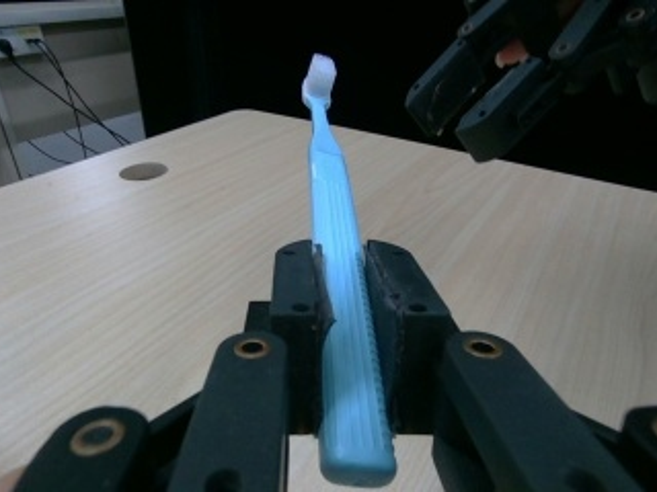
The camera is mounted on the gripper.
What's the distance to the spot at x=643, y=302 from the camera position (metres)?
0.298 metres.
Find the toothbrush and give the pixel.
x=339, y=255
